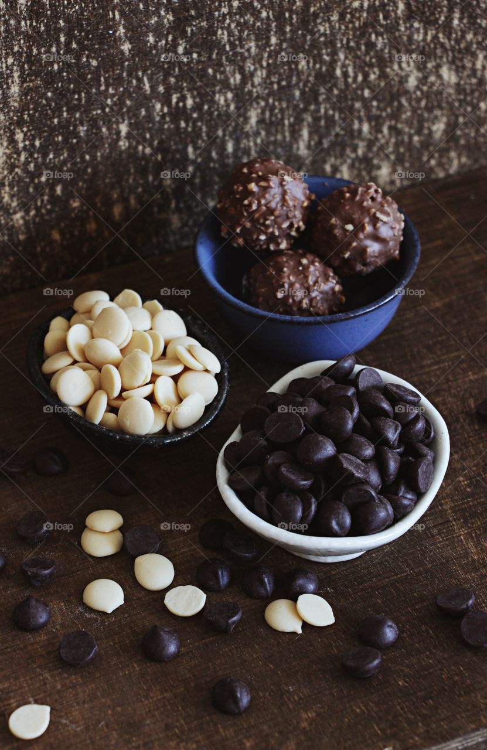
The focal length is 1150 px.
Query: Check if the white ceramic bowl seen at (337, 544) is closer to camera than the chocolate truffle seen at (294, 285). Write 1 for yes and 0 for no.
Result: 1
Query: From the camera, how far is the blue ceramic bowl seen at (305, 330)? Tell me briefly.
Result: 39.1 centimeters or so.
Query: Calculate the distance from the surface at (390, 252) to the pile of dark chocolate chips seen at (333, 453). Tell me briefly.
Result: About 8.7 centimeters, straight-line.
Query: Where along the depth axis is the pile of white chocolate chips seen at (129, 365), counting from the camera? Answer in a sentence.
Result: That's 37.9 centimeters.
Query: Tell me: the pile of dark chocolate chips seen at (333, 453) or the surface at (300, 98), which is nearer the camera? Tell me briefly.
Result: The pile of dark chocolate chips seen at (333, 453).
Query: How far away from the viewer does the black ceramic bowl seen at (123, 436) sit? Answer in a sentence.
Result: That's 36.6 centimeters.
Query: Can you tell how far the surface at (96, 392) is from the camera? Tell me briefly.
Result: Maybe 37.6 centimeters.
